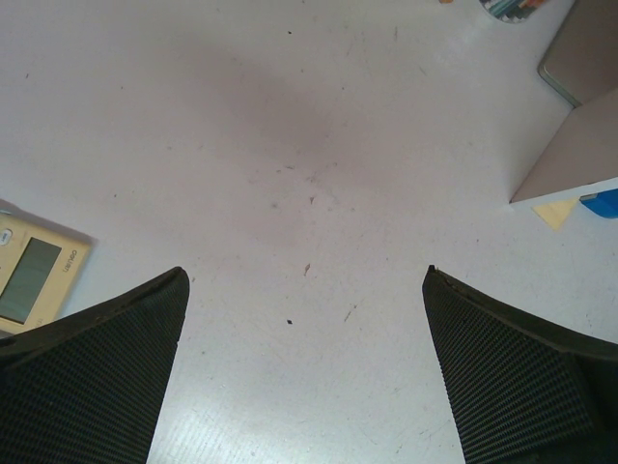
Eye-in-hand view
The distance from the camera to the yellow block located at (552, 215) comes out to 403 millimetres.
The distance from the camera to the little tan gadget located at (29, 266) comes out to 278 millimetres.
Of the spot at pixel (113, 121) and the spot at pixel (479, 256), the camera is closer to the spot at pixel (113, 121).
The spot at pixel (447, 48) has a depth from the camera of 398 millimetres.
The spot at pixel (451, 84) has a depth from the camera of 394 millimetres.
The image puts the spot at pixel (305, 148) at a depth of 350 millimetres.
